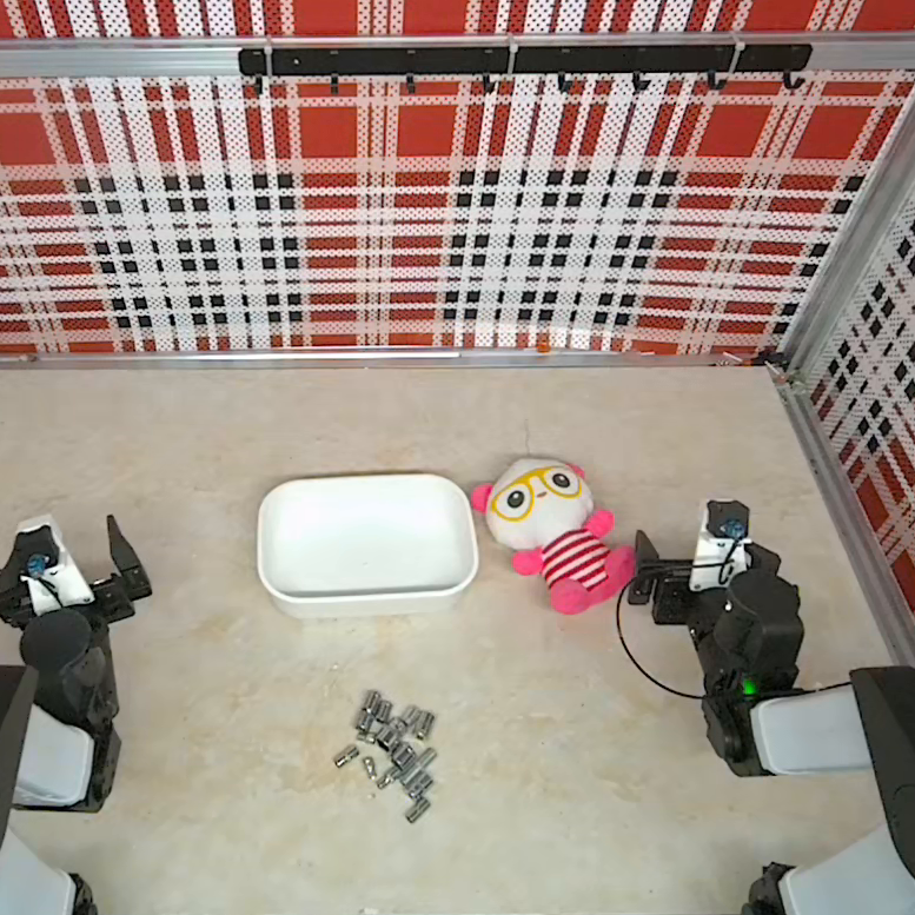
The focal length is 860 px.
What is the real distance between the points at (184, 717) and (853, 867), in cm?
60.8
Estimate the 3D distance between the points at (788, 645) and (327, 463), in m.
0.58
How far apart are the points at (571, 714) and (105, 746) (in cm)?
47.4
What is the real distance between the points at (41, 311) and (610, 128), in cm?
80.1
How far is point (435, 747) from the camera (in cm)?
88.3
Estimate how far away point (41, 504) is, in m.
1.08
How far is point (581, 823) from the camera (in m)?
0.84
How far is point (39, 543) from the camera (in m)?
0.75
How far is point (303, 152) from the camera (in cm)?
103.7
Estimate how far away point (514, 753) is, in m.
0.89
